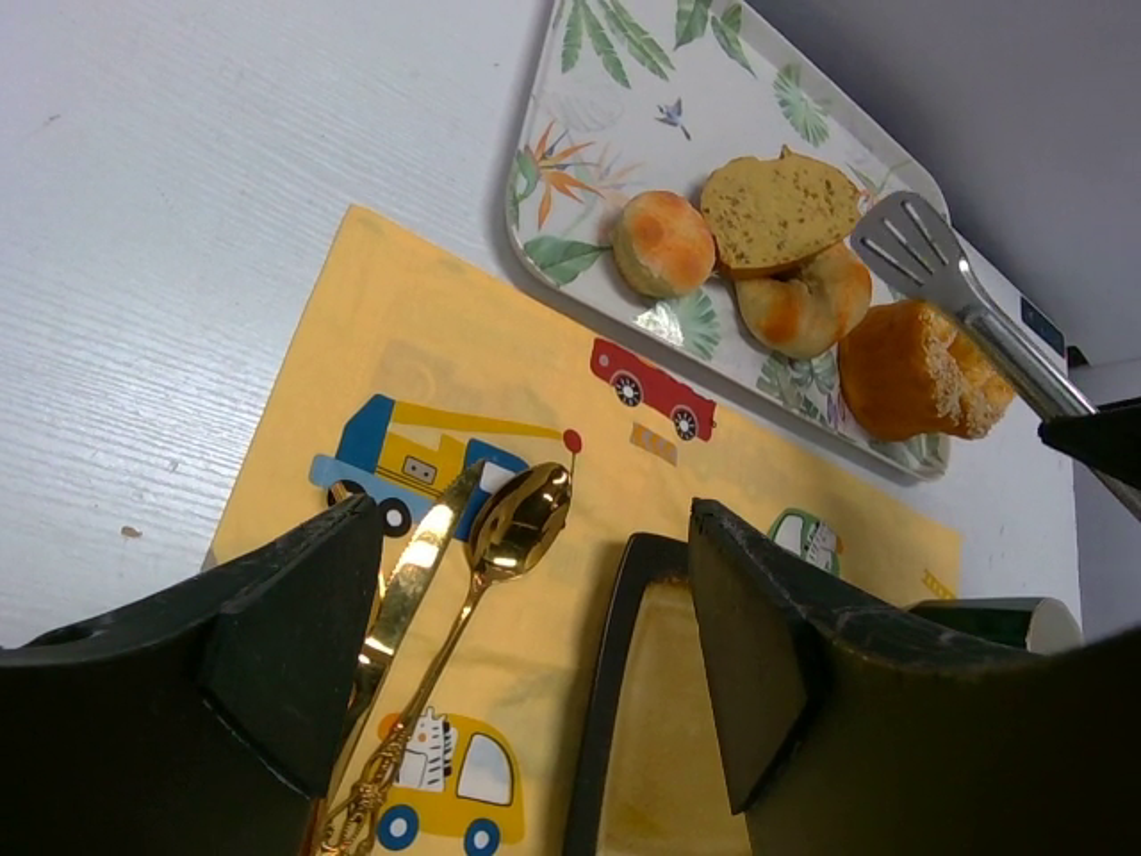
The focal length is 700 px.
Who's closer to the camera, the plate at x=651, y=93 or the bread at x=664, y=241?
=> The bread
Who's closer to the camera, the slice at x=774, y=213 or the thin metal utensil at x=904, y=241?
=> The thin metal utensil
What's the 3D distance the slice at x=774, y=213 to the plate at x=651, y=93 (cm)? No need to be exact. Say it as you would aloud.
=> Twelve centimetres
Can I get the width of the bread at x=664, y=241 (cm)? No need to be exact. Say it as you would aloud.
=> Six centimetres
